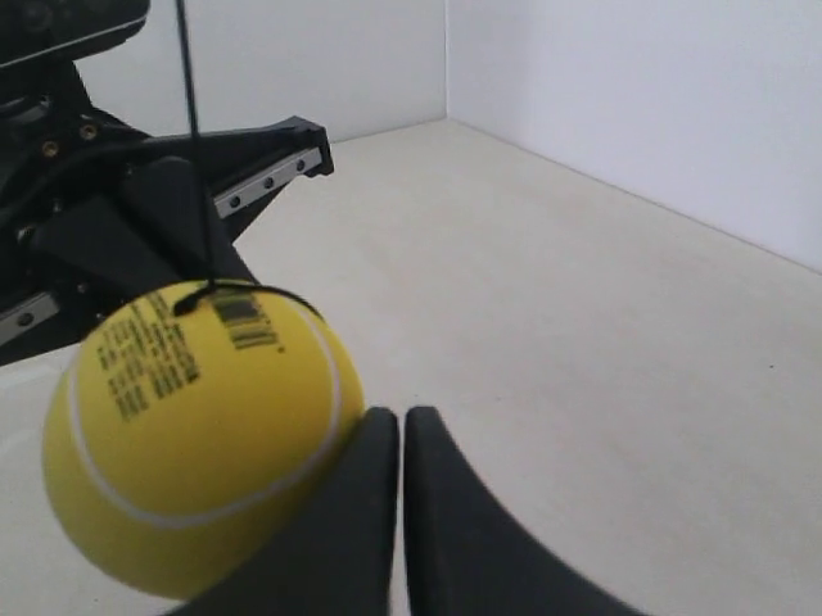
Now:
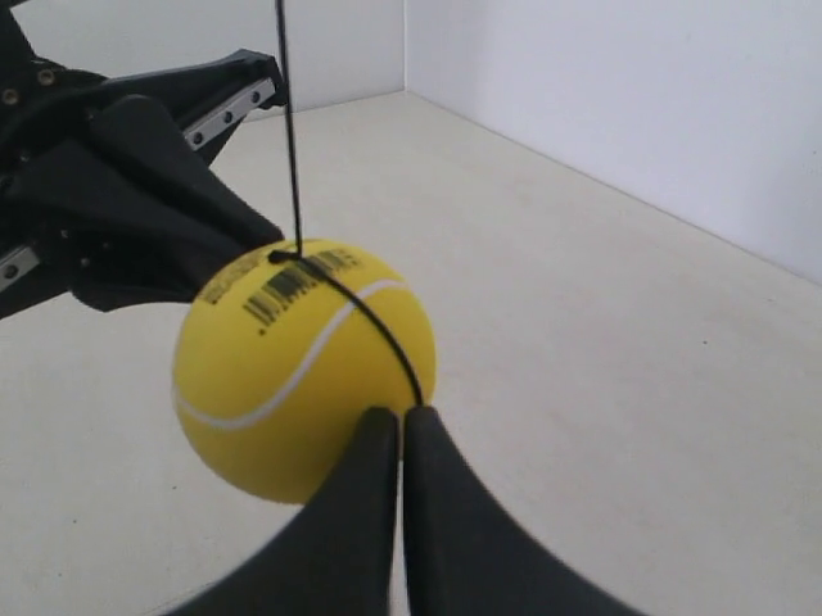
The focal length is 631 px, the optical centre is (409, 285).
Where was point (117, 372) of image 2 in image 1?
hidden
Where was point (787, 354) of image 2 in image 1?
out of view
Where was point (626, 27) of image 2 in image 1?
[671, 41]
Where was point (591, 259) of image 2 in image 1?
[641, 280]
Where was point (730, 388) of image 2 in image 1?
[798, 414]
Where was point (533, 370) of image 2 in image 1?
[580, 395]
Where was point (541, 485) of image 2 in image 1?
[590, 519]
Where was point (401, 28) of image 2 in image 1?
[442, 57]
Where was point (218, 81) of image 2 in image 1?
moved
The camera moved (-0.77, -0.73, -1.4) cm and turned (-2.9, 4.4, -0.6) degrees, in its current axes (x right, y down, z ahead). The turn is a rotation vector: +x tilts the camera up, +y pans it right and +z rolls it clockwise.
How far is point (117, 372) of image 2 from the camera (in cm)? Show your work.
Same point in image 1: hidden, so can't triangulate
Depth ~ 45.9 cm
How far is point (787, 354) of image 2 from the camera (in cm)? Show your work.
Same point in image 1: out of view, so can't triangulate
Depth ~ 47.0 cm
